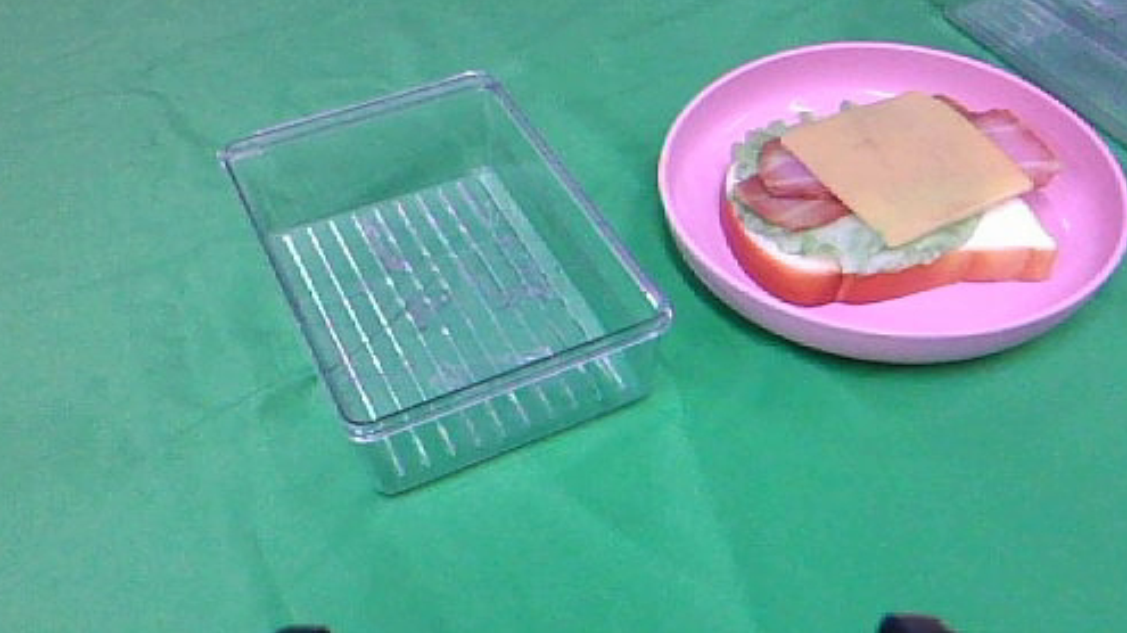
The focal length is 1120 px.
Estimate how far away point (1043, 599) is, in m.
0.41
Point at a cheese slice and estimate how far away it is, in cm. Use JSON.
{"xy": [909, 165], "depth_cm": 51.8}
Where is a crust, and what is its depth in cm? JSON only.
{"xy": [809, 283], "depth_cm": 48.9}
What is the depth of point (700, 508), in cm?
43.3
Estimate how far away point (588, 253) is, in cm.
48.4
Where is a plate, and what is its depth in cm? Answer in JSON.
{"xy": [959, 319], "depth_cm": 49.1}
